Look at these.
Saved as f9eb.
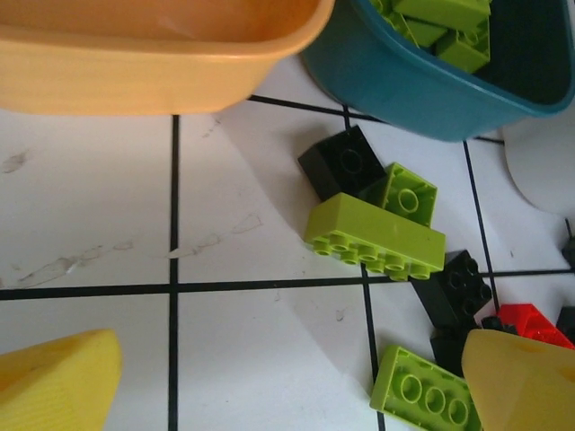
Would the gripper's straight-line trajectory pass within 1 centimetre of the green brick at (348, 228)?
No
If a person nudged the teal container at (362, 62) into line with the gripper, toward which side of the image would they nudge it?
Left
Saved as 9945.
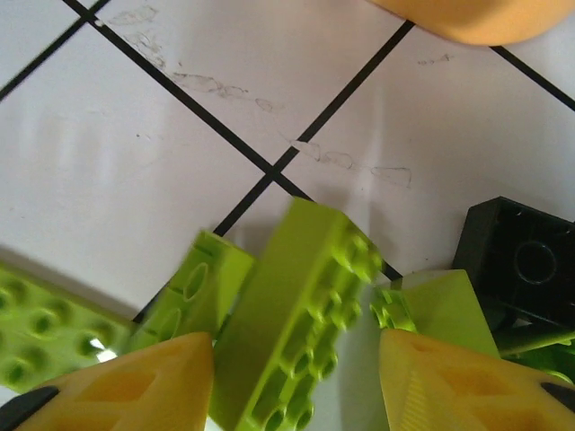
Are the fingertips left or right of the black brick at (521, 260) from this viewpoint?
Left
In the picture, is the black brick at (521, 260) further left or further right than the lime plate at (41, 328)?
Right
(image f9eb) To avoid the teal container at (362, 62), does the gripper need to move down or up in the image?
Down
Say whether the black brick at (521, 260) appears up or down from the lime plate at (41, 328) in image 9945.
Up
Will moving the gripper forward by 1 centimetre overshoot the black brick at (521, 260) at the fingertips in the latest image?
No
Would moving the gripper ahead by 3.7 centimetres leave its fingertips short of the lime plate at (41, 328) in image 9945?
No
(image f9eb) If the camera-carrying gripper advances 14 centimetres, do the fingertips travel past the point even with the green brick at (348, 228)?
Yes
